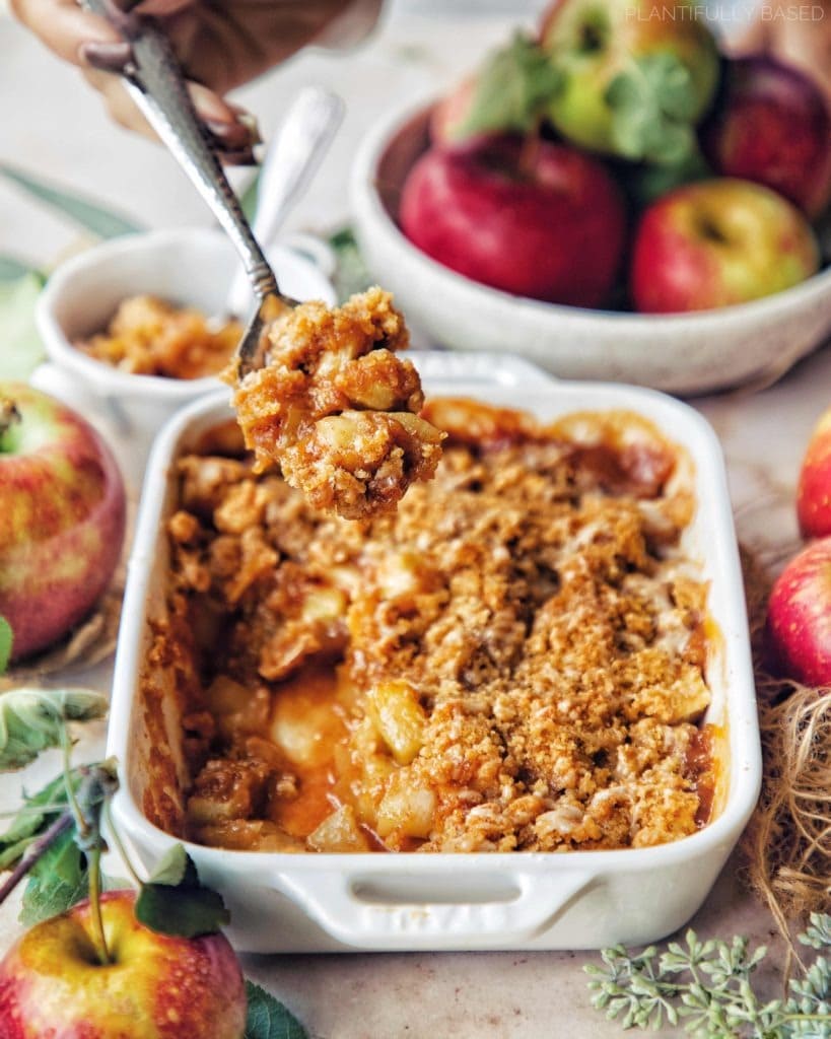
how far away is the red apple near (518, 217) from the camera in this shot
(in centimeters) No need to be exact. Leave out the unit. 67
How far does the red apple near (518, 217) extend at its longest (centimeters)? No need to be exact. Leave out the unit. 8
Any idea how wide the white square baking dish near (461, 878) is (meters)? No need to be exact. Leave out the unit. 0.17
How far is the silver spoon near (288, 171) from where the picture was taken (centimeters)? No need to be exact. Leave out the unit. 67
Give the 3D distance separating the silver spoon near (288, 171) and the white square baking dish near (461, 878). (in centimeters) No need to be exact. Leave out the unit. 29
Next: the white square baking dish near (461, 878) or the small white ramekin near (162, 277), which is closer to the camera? white square baking dish
